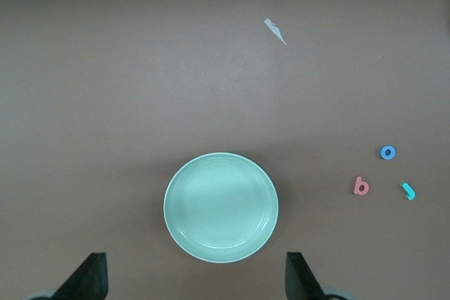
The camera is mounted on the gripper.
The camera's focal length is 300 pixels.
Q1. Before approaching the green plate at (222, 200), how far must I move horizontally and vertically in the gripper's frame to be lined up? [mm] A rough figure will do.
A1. 20 mm to the right, 70 mm down

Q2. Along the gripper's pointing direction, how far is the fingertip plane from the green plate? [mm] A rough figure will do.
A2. 372 mm

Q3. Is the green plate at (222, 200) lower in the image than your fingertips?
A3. no

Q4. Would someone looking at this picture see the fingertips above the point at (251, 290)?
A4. yes

